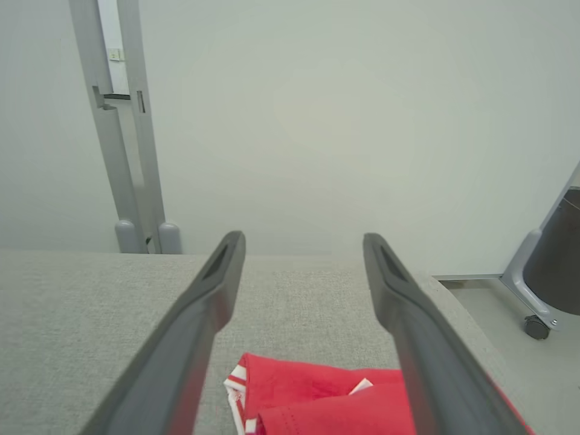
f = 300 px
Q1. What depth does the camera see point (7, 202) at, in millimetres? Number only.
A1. 575

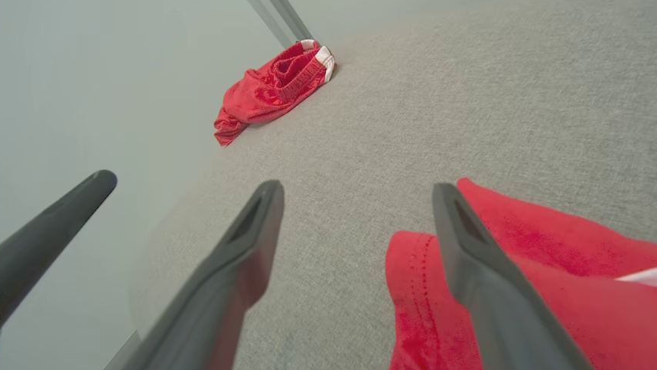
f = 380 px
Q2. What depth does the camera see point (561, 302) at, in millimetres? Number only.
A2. 109

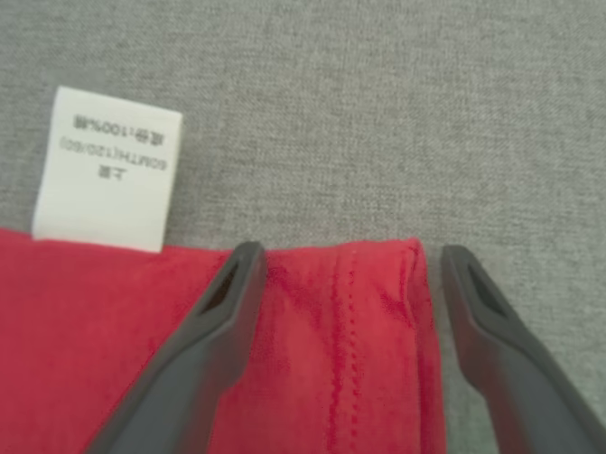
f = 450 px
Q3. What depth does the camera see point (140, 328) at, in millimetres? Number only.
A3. 98

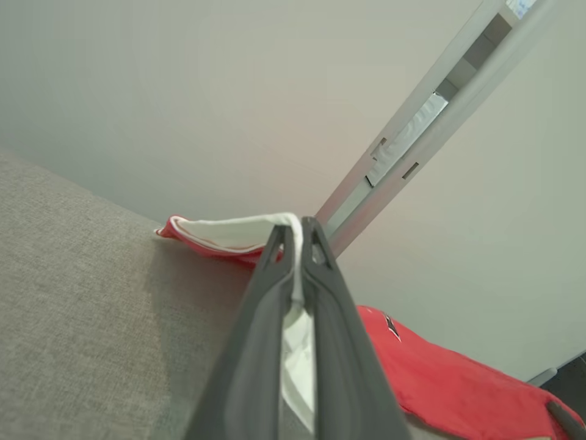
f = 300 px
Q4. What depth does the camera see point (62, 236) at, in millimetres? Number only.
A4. 182

